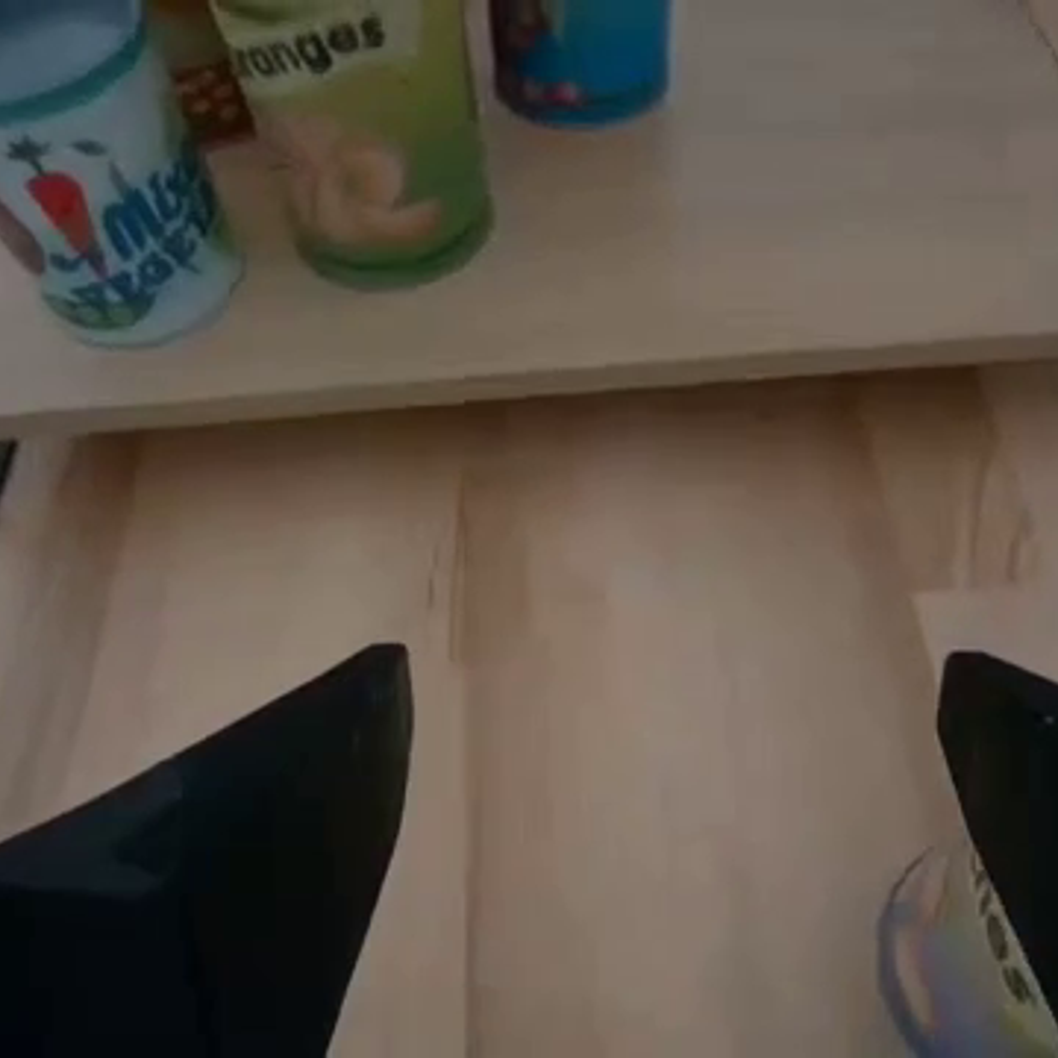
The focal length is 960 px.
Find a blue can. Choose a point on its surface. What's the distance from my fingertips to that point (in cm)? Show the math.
Where the fingertips would meet: at (699, 704), depth ≈ 11.0 cm
Blue can: at (583, 48), depth ≈ 32.4 cm
Ahead = object depth - fingertip depth = 32.4 - 11.0 = 21.4 cm
Right of the fingertips ≈ -2.0 cm
Down from the fingertips ≈ -18.7 cm
Straight-line distance = √(ahead² + right² + down²) = √(21.4² + (-2.0)² + (-18.7)²) = 28.5 cm
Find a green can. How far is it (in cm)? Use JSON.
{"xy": [354, 63], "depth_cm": 24.3}
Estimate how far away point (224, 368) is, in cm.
28.9
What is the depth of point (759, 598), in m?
0.298
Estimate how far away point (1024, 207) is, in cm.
32.5
